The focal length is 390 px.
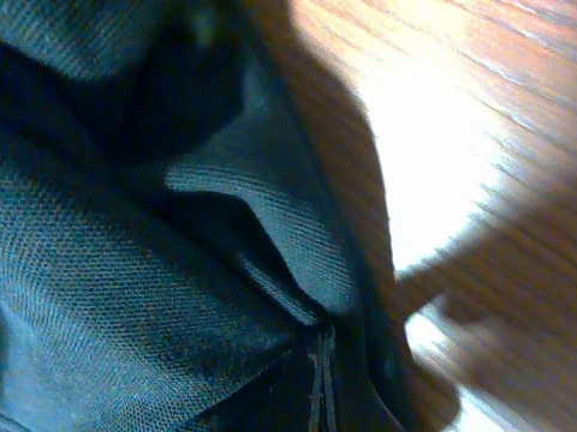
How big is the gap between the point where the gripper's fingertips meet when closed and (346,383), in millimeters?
29

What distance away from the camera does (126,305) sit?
0.355ft

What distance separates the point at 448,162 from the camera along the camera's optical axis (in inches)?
2.84

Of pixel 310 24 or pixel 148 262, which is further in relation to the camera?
pixel 148 262

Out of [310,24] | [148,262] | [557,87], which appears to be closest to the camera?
[557,87]

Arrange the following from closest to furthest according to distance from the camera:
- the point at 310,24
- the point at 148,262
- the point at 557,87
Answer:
1. the point at 557,87
2. the point at 310,24
3. the point at 148,262

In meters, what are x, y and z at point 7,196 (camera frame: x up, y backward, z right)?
(0.005, -0.105, -0.071)

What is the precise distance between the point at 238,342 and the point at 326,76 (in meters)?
0.07

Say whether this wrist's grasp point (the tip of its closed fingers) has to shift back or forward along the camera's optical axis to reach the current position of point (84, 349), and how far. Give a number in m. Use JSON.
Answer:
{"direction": "forward", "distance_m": 0.022}

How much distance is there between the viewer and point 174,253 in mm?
110

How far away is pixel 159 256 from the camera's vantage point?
108 mm

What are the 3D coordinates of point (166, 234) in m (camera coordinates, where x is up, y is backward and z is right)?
(-0.005, -0.112, -0.034)

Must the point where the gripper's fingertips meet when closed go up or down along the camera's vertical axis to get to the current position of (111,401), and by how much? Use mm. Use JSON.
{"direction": "down", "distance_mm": 24}

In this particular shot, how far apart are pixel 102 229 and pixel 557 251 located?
0.10 metres

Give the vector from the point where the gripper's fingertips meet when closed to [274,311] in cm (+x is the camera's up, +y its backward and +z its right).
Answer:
(0.8, -1.2, -1.2)

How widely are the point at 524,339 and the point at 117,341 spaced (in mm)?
100

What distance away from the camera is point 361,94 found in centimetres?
7.9

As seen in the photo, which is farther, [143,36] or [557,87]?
[143,36]

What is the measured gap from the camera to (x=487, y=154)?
6.8cm

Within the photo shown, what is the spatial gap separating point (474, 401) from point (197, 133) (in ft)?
0.32

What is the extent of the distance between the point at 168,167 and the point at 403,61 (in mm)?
70

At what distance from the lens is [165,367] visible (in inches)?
4.37

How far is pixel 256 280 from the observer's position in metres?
0.11

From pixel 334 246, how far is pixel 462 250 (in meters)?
0.03

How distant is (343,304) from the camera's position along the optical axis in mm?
95

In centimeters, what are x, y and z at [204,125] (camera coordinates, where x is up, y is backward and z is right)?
(2.5, -11.0, -2.3)

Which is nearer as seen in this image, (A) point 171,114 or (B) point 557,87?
(B) point 557,87
